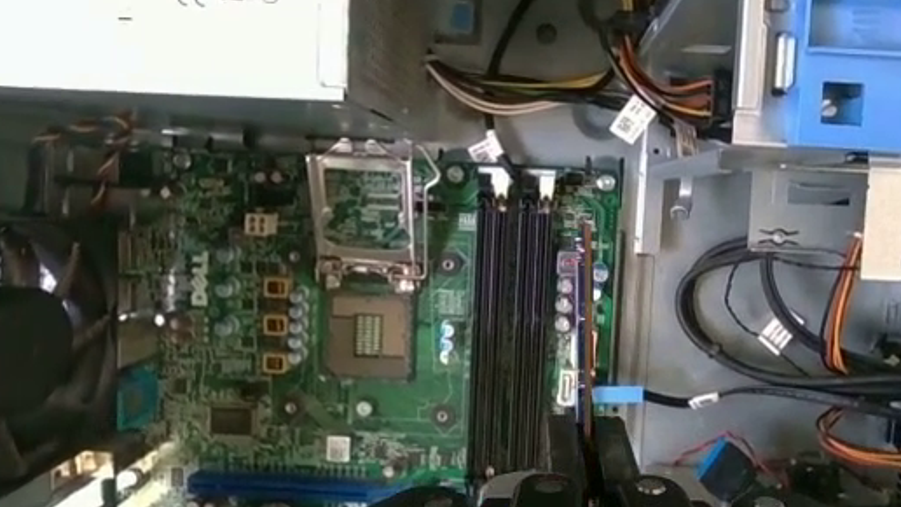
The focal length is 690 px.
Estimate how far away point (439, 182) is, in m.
0.330
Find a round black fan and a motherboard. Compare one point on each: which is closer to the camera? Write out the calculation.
Round black fan: pixel (44, 333), depth ≈ 24.5 cm
Motherboard: pixel (374, 312), depth ≈ 33.3 cm
Depths: 24.5 < 33.3
Answer: round black fan
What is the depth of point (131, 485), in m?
0.342
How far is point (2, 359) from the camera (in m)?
0.226
